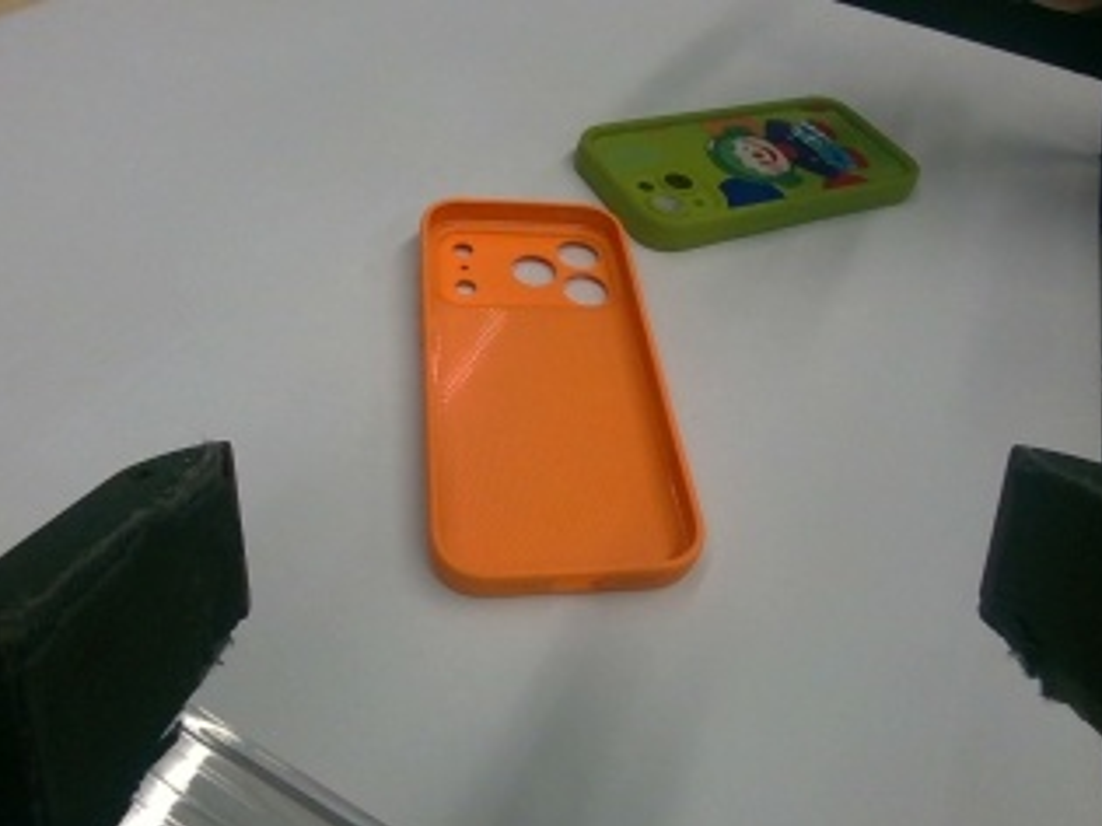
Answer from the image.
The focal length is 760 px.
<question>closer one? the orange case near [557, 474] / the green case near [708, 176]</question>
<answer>orange case</answer>
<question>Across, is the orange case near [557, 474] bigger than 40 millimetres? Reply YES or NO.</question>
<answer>YES.</answer>
